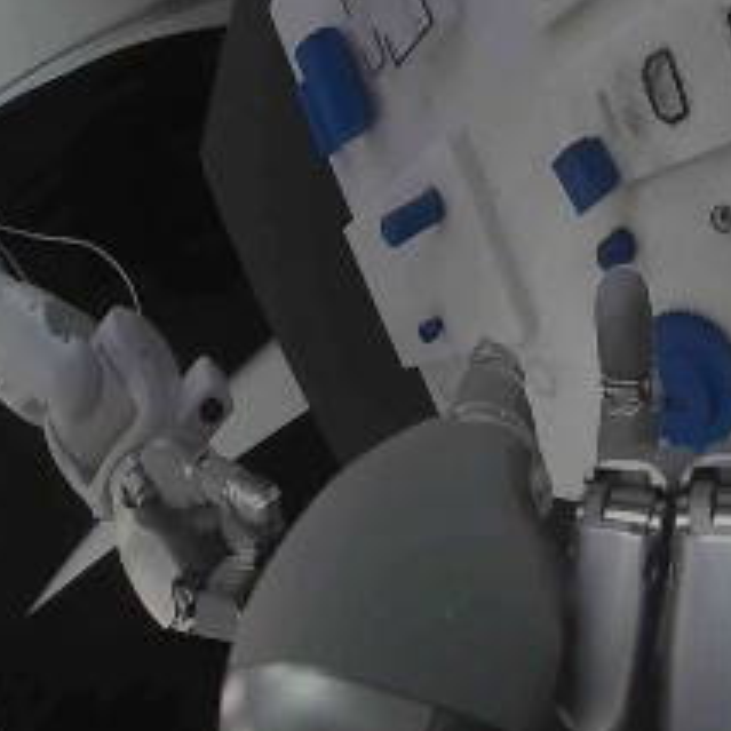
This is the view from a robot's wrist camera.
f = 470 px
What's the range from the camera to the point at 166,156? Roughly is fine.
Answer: 149 centimeters.
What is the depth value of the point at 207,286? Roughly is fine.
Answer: 159 centimeters.
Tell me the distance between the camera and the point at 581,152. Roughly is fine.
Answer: 17 centimeters.
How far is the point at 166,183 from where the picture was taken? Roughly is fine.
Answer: 150 centimeters.
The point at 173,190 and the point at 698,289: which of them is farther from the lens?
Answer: The point at 173,190.
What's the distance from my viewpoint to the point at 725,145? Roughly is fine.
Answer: 13 centimeters.
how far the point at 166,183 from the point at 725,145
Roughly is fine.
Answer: 163 centimeters.
